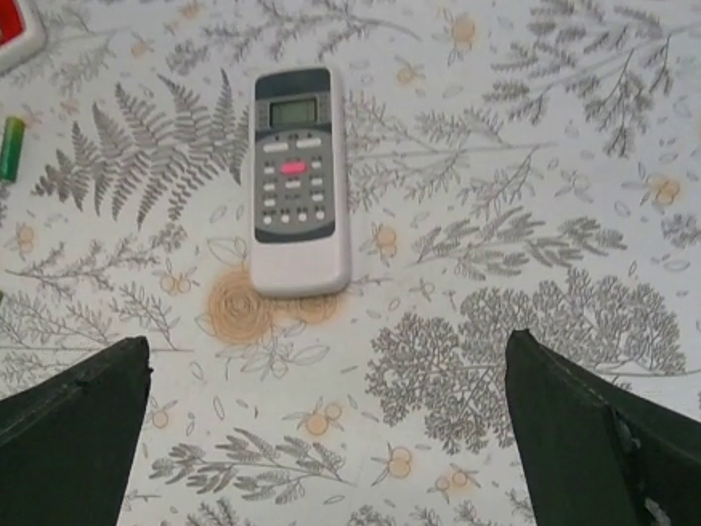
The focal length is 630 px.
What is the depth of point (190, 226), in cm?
37.1
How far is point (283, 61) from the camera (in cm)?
38.3
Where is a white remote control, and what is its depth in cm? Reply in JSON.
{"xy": [297, 138], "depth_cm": 35.1}
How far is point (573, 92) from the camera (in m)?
0.34
